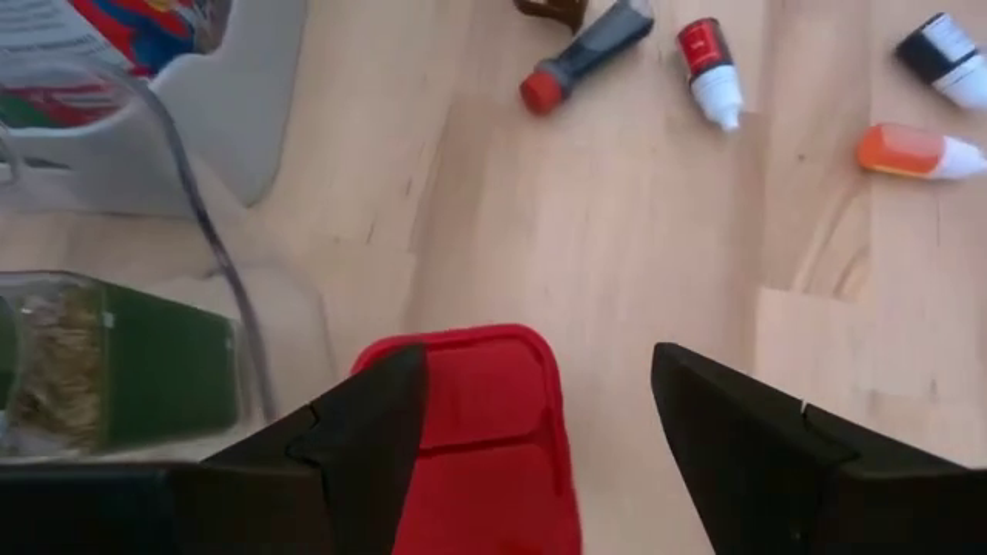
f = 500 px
What's the spacing between the jaw tips and the dark red-tipped tube located at (x=586, y=56)?
1) 86 mm 2) 267 mm 3) 49 mm 4) 151 mm
Answer: 4
My fingers vs the green-lidded herb jar located at (x=139, y=370): how far apart, left to right?
1) left: 102 mm 2) right: 102 mm
Answer: 1
How far above or below the gripper's pointing line does the green-lidded herb jar located at (x=139, y=370) sit in the in-hand camera, in millimeters? Roughly is fine.
Answer: down: 9 mm
How far does the hand have to reach forward to get level with the green-lidded herb jar located at (x=139, y=370), in millimeters? Roughly is fine.
Answer: 15 mm
